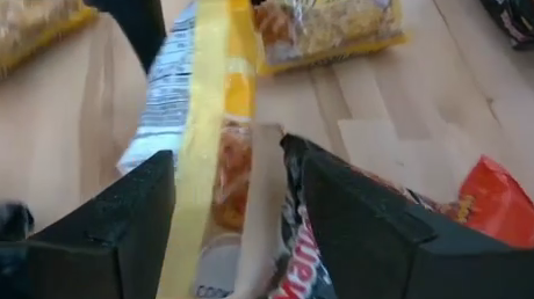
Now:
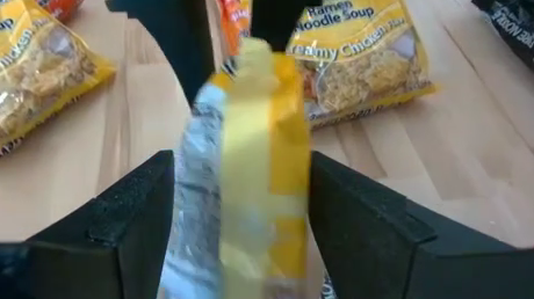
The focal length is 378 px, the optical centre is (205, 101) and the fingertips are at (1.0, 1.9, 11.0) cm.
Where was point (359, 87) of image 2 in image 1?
[333, 33]
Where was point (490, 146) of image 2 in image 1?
[449, 94]
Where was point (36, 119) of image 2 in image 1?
[22, 51]
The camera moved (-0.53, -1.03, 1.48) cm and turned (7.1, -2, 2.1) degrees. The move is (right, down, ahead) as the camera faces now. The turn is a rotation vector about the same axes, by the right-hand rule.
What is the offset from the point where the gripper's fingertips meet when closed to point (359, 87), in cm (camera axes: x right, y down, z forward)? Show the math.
Same point in image 1: (333, 33)
Lens distortion: small
Without the rotation = (333, 33) rotated by (-7.1, 2, -2.1) degrees = (344, 75)
Parallax in x = 344 - 359 = -15 px
Pixels from centre = 344 - 205 = 139 px
Depth = (focal length * move right - pixels from centre * move ahead) / parallax = (378 * (-0.53) - 139 * 1.48) / (-15) = (-200.34 - 205.72) / (-15) = -406.06 / (-15) = 27.1 cm
Right of the camera = (x - centre x) * depth / focal length = (359 - 205) * 27.1 / 378 = 11.0 cm
Down from the camera = (y - centre y) * depth / focal length = (87 - 101) * 27.1 / 378 = -1.0 cm
Offset = (right, down, depth) - fingertips = (11.0, -1.0, 27.1) - (1.0, 1.9, 11.0) = (10.0, -2.9, 16.1) cm
Between the fingers? no
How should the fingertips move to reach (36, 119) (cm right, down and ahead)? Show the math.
Same point in image 1: (22, 51)
Lens distortion: small, but the point shifts too little to triangulate reliably
Depth: about 26.4 cm
Right of the camera = (x - centre x) * depth / focal length = (36 - 205) * 26.4 / 378 = -11.8 cm
Down from the camera = (y - centre y) * depth / focal length = (119 - 101) * 26.4 / 378 = 1.3 cm
Offset = (right, down, depth) - fingertips = (-11.8, 1.3, 26.4) - (1.0, 1.9, 11.0) = (-12.8, -0.6, 15.4) cm
Between the fingers? no
